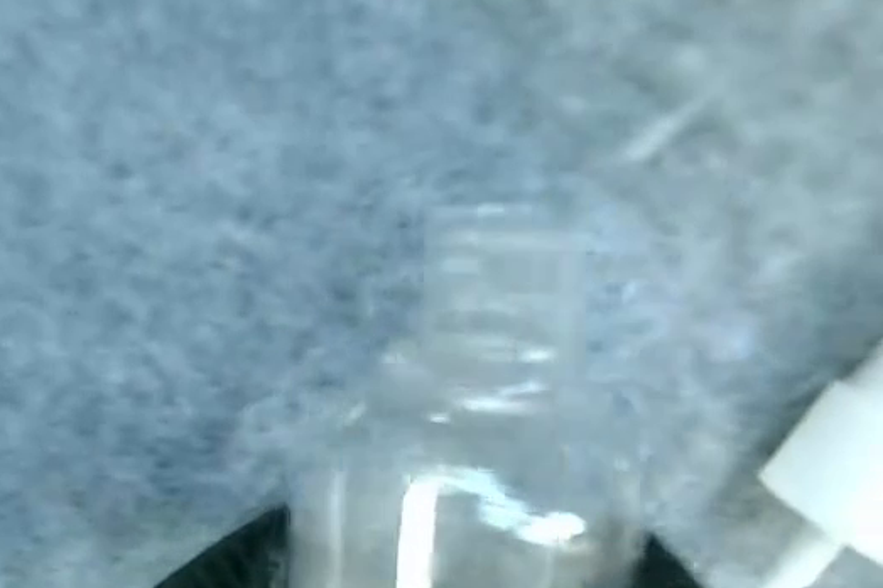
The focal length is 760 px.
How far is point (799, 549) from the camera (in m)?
0.116
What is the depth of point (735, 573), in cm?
12.0
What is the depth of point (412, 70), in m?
0.093
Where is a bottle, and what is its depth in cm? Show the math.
Position in the image: (465, 551)
Edge pixels: (301, 485), (639, 542)
Size in the image = √((639 − 301)² + (542 − 485)²) = 343 px
Actual size ≈ 5.0 cm
Distance from the camera = focal length × actual size / size in the image = 760 × 5.0 / 343 = 11.1 cm
